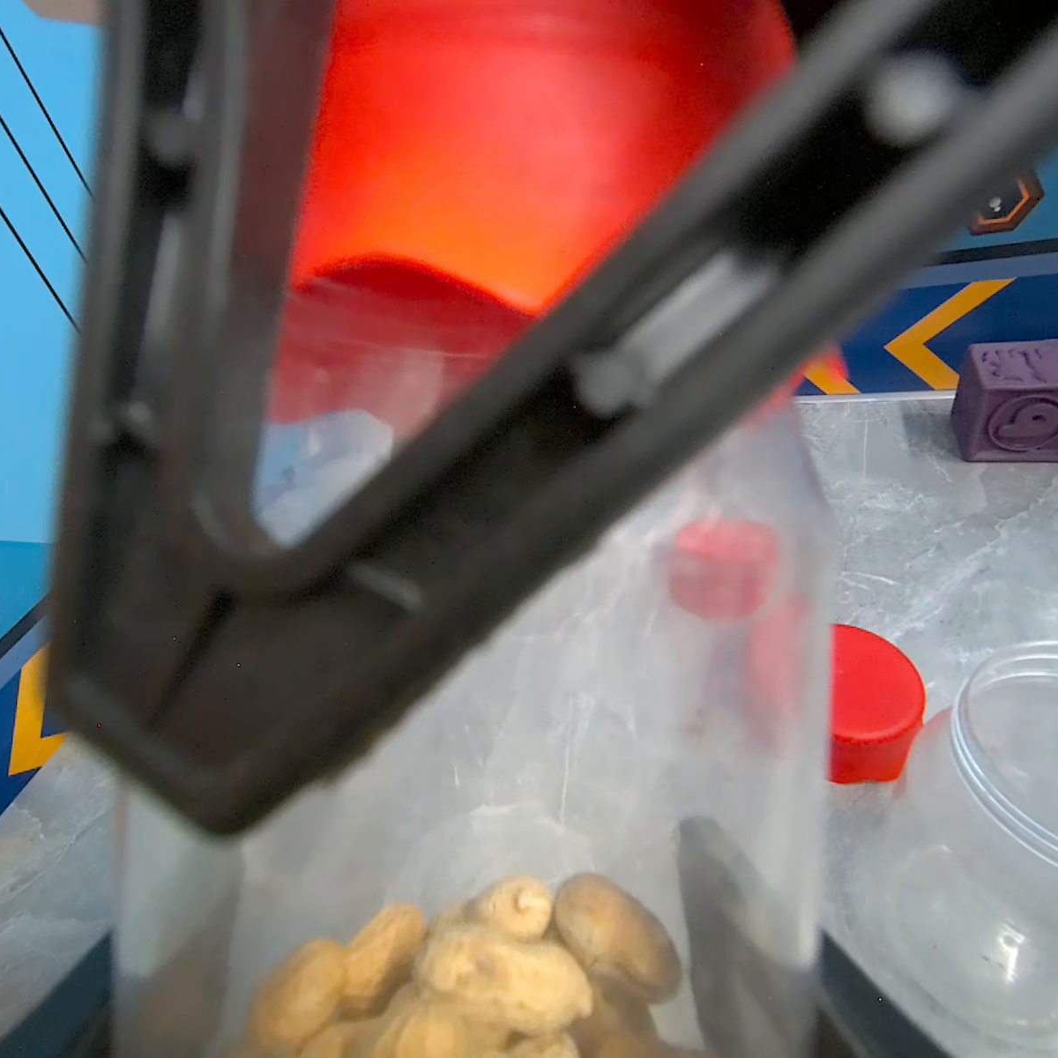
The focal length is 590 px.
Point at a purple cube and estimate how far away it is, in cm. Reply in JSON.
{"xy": [1027, 394], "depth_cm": 37.0}
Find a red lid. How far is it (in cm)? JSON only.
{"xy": [875, 677], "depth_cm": 28.4}
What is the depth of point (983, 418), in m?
0.387
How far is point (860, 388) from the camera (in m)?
0.556
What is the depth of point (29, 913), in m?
0.344
